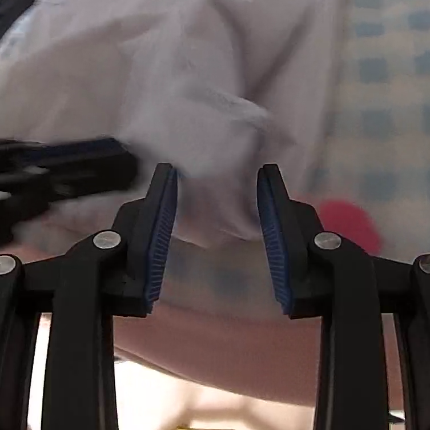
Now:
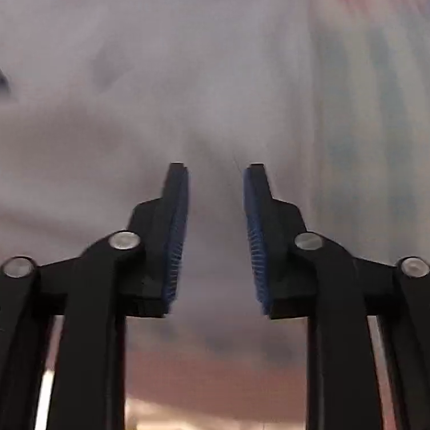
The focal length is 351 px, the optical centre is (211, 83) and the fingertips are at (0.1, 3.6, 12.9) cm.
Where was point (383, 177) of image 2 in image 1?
[419, 117]
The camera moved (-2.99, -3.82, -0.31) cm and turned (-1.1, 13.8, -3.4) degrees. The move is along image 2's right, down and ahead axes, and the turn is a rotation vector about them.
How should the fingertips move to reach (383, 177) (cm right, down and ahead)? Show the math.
Same point in image 1: (419, 117)
Lens distortion: too large to triangulate
Depth by eye ~ 15.0 cm
Right of the camera ~ 8.3 cm
Down from the camera ~ 4.5 cm
Offset = (right, down, depth) - fingertips = (8.3, 4.5, 15.0) - (0.1, 3.6, 12.9) = (8.2, 0.9, 2.1) cm
Between the fingers? no
